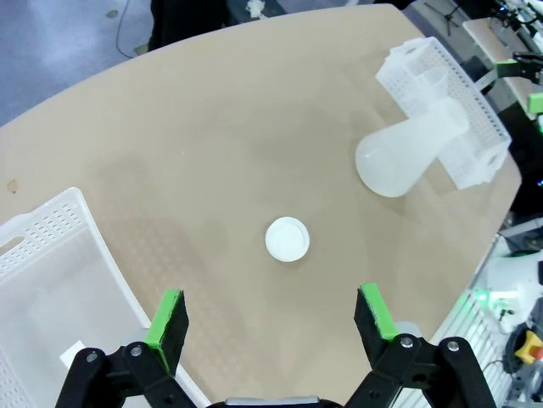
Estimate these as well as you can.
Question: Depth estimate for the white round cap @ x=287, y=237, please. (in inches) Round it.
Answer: Its depth is about 14 inches.

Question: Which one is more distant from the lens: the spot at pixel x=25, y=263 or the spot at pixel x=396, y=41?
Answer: I'd go with the spot at pixel x=396, y=41.

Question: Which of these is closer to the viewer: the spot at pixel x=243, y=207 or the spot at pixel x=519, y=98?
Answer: Should be the spot at pixel x=243, y=207.

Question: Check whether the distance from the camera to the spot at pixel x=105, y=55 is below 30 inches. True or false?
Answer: false

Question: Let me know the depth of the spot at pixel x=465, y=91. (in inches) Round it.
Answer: 22 inches or so.

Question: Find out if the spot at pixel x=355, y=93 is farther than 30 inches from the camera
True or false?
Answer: false

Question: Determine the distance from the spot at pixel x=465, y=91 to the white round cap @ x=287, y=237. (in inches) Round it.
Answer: I'd say 21 inches.

